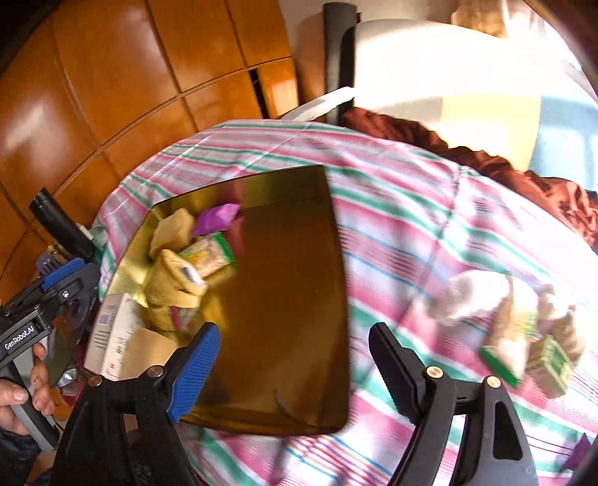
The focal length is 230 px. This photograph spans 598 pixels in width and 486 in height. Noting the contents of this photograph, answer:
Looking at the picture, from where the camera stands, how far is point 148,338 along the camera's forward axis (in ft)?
0.563

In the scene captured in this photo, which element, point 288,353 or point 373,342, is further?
point 288,353

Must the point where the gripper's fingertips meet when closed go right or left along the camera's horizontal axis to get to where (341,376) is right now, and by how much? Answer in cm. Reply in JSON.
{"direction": "right", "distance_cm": 3.8}

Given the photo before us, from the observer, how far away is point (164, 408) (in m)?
0.053

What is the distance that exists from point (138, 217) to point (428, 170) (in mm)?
550

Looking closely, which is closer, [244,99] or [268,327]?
[268,327]

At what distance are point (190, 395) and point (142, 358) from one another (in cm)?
13.3

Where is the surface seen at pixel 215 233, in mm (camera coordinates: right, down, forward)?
(-99, -33, 274)

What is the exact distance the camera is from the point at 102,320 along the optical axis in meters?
0.182

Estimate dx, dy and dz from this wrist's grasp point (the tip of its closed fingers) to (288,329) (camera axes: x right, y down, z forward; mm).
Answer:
(-6, 26, 72)

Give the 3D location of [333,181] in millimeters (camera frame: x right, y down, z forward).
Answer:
(57, -116, 318)

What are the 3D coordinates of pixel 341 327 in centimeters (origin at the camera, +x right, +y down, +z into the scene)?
(4.1, 5.9, 19.2)

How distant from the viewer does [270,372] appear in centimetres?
18.1

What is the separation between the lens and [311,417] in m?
0.150

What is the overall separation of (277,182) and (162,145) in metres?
0.731

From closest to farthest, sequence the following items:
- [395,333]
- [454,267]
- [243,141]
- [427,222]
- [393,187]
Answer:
[395,333], [454,267], [427,222], [393,187], [243,141]

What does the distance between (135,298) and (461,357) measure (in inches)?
14.87

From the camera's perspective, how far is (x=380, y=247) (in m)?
0.234

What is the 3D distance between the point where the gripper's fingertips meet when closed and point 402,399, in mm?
75

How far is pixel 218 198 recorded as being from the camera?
0.309 metres

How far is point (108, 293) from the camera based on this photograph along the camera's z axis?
0.688ft

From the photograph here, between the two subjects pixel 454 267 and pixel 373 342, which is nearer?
pixel 373 342

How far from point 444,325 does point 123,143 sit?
3.181ft

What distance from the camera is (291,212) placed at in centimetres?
29.5

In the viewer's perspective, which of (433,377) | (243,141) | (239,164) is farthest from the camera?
(243,141)

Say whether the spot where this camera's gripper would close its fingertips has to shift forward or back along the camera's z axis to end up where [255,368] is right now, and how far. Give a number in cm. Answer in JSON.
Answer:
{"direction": "forward", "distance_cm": 5.5}

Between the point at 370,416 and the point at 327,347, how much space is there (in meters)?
0.071
